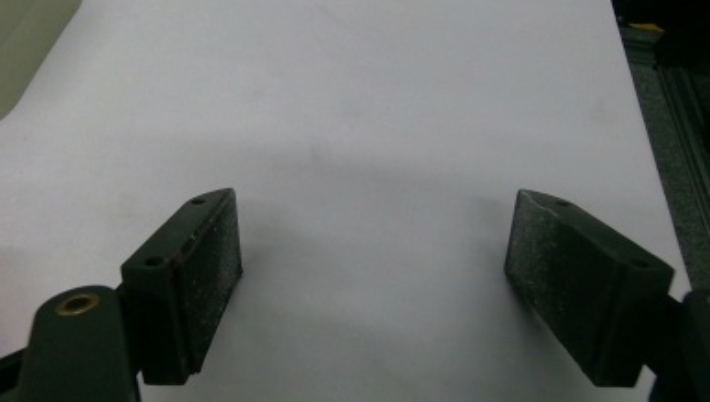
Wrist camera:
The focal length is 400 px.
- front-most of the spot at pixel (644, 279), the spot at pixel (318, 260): The spot at pixel (644, 279)
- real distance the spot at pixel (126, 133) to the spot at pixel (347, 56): 77 mm
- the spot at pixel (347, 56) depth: 141 mm
